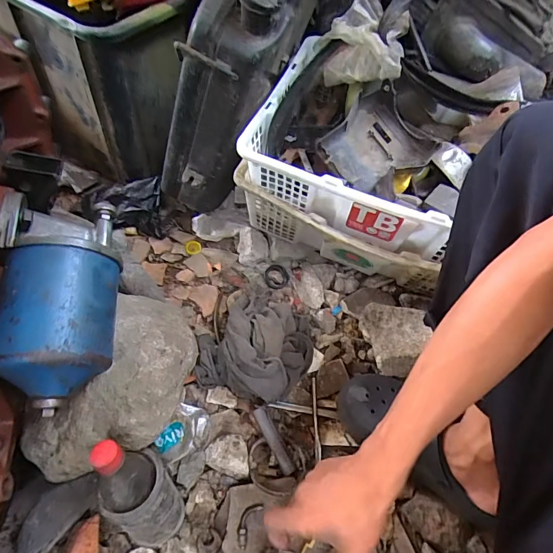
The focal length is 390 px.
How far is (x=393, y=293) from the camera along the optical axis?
78.9 centimetres

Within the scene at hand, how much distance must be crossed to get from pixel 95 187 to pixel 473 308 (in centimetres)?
80.6

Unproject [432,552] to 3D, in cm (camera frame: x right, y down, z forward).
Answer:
(21.1, 37.3, 53.2)

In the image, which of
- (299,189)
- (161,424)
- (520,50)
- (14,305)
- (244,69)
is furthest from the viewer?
(520,50)

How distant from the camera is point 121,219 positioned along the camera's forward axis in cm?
79.6

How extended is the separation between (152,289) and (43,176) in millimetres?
222

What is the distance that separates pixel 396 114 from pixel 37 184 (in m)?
0.574

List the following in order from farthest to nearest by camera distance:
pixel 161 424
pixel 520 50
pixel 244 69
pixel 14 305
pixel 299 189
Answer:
1. pixel 520 50
2. pixel 299 189
3. pixel 244 69
4. pixel 161 424
5. pixel 14 305

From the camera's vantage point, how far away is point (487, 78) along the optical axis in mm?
687

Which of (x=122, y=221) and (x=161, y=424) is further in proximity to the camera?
(x=122, y=221)

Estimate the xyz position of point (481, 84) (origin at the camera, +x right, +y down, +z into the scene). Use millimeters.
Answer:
(359, -337, 690)

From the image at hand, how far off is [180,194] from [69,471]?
0.507 m

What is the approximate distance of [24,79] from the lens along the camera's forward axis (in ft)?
1.580

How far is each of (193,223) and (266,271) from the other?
7.10 inches

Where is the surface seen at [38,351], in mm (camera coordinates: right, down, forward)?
(-209, 66, 346)

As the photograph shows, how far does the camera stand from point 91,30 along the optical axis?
0.565 meters

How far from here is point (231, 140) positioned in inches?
26.04

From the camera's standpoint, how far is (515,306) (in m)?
0.315

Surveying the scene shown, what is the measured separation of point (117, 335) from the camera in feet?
1.501

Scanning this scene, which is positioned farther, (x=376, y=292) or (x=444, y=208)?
(x=376, y=292)

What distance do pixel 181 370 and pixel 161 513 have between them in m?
0.170

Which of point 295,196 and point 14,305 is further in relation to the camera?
point 295,196

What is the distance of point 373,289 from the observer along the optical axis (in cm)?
80.7
